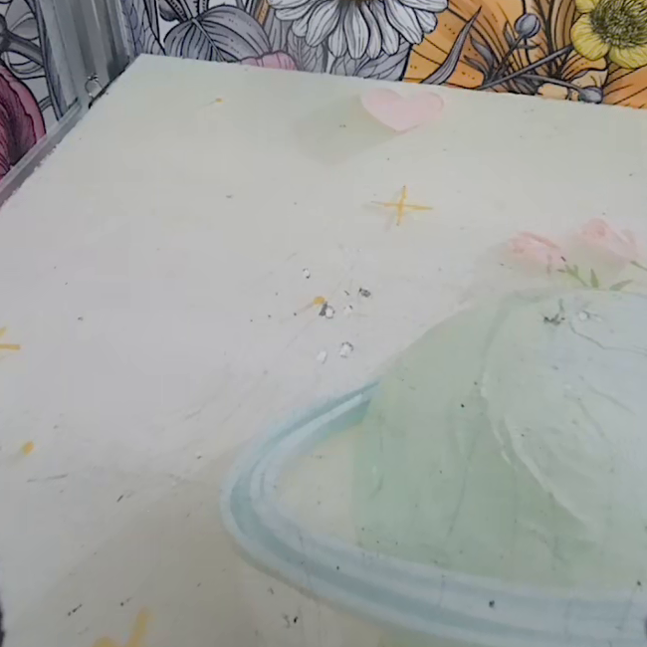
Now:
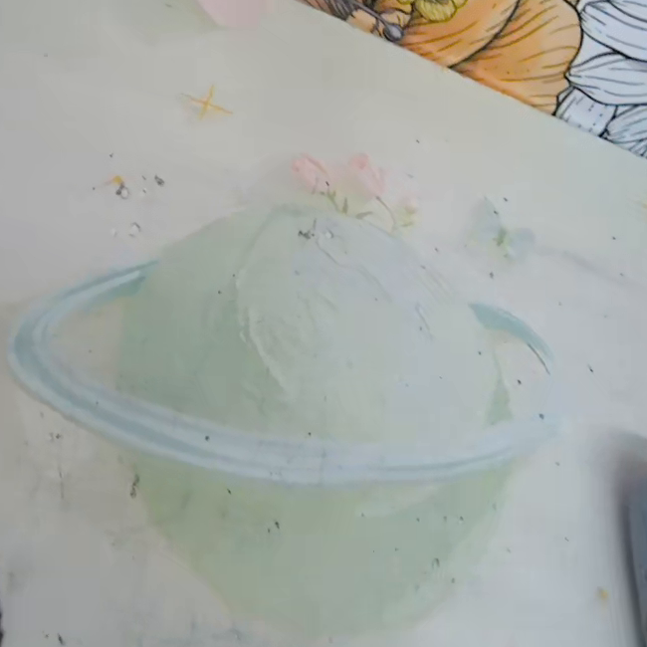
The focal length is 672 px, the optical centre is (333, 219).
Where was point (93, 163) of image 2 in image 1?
[291, 289]
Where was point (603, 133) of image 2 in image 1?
out of view
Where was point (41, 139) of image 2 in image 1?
[234, 275]
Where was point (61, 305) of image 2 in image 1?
[277, 448]
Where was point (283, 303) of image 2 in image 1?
[547, 406]
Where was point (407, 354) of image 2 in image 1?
out of view
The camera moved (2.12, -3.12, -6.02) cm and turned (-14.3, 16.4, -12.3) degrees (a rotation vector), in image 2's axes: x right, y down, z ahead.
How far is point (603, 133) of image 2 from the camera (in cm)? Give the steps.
In image 1: out of view, so can't triangulate
Depth by eye ≈ 54.1 cm
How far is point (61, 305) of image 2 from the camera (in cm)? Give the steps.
In image 1: (277, 448)
Lens distortion: small, but non-square pixels can throw off triangulation
Depth by eye ≈ 29.2 cm
